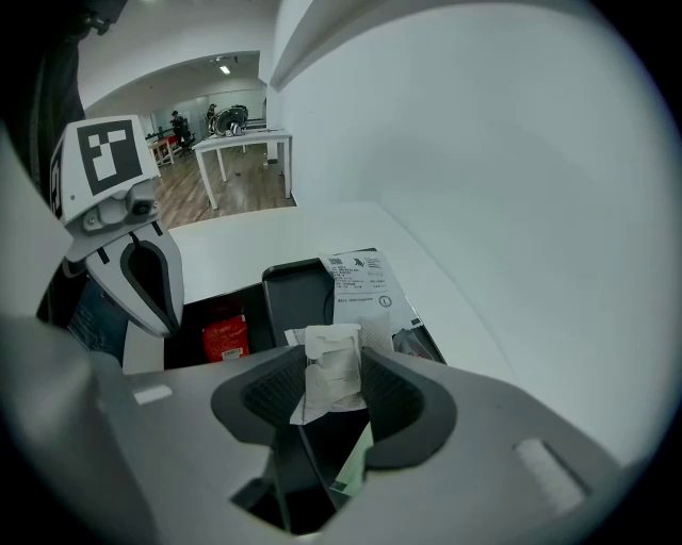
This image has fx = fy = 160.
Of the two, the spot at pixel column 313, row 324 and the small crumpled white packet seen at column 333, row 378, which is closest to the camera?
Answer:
the small crumpled white packet seen at column 333, row 378
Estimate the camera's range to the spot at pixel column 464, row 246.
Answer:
26.0 centimeters
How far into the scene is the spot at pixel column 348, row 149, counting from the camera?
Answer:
54.2 centimeters
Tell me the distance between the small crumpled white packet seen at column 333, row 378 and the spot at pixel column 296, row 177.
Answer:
176.9 centimeters
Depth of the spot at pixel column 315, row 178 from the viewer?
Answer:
95.0 centimeters
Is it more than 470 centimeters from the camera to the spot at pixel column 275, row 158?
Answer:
no
